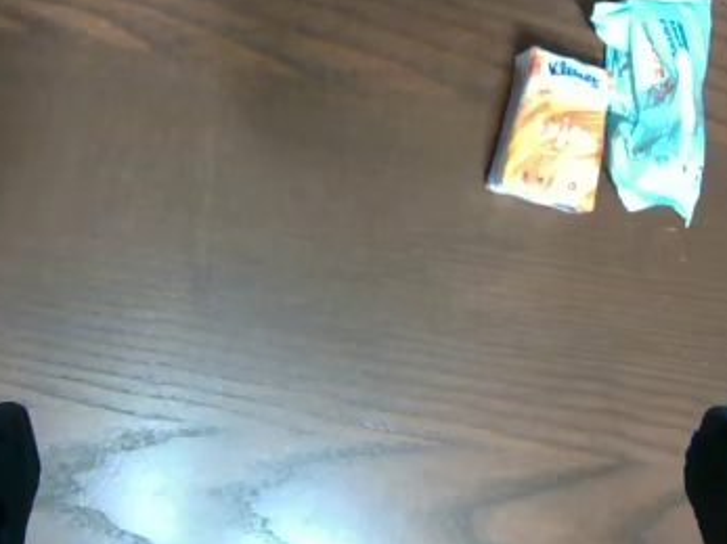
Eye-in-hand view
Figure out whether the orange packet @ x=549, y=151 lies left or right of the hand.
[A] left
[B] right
B

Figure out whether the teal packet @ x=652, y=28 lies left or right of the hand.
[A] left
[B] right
B

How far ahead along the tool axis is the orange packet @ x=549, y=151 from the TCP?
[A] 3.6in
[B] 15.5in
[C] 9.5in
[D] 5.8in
C

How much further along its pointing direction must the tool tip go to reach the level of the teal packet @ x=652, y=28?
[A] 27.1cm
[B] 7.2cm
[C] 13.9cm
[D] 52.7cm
A

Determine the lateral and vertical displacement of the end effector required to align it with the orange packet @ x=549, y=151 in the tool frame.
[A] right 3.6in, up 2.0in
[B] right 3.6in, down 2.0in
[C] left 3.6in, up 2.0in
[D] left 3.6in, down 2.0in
B

